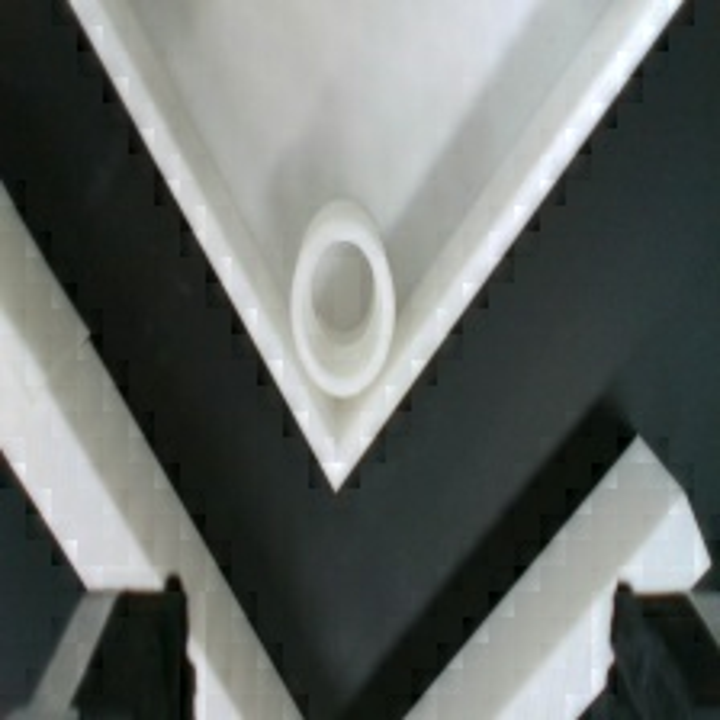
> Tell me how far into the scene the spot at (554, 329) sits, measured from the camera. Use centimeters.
20.3 centimeters
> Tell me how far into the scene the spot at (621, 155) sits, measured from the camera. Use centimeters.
19.3 centimeters
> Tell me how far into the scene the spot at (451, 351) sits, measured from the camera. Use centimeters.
20.3 centimeters
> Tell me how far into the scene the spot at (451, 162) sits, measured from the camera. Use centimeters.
19.1 centimeters
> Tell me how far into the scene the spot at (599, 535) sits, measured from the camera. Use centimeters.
20.1 centimeters
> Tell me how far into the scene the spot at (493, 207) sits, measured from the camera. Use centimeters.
18.4 centimeters
